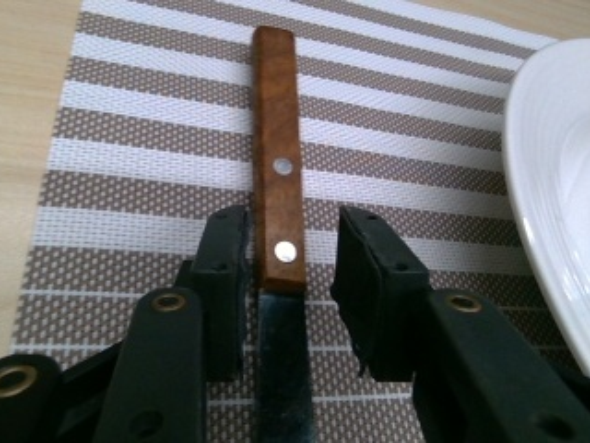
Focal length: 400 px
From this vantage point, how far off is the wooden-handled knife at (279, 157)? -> 10.7 cm
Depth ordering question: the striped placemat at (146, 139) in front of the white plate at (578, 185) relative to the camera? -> yes
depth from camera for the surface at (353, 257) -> 8.9 cm
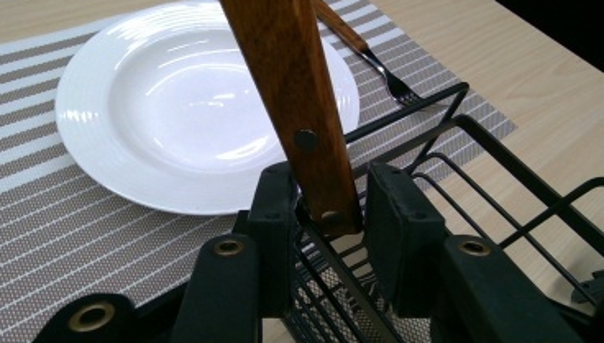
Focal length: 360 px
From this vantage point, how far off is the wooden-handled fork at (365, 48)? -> 34.8 cm
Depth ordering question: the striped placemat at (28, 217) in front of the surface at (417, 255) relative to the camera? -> no
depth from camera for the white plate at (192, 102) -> 28.2 cm
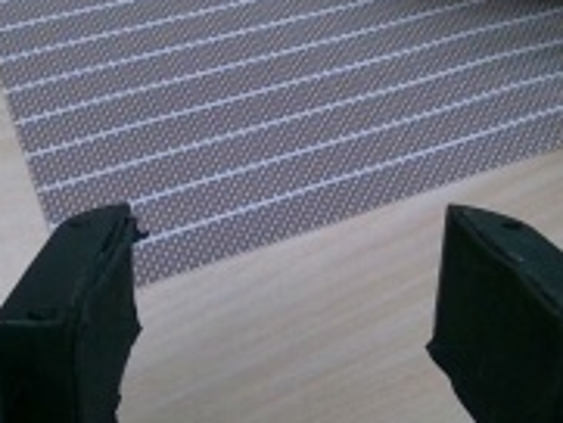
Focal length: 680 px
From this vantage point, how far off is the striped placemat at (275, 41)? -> 22.7 cm
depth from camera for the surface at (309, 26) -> 23.3 cm
